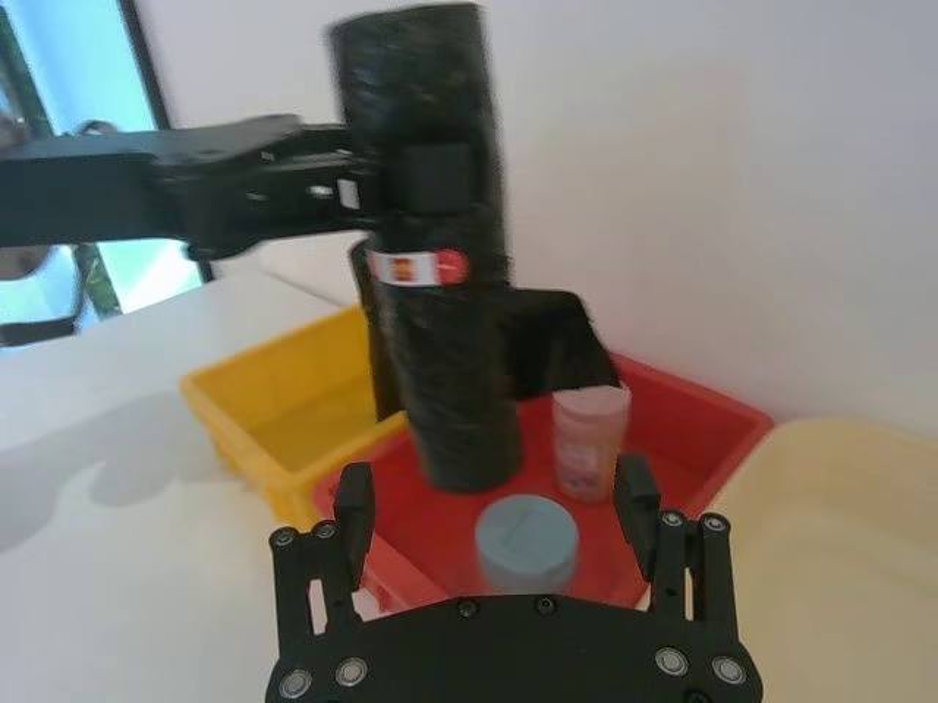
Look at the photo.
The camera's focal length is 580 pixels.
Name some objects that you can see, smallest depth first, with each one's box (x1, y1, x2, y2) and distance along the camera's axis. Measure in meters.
gray round container: [475, 495, 579, 593], 0.271 m
beige plastic bin: [714, 420, 938, 703], 0.360 m
pink plastic bottle: [553, 385, 630, 502], 0.361 m
red plastic bin: [314, 356, 774, 612], 0.401 m
yellow plastic bin: [180, 308, 406, 530], 0.509 m

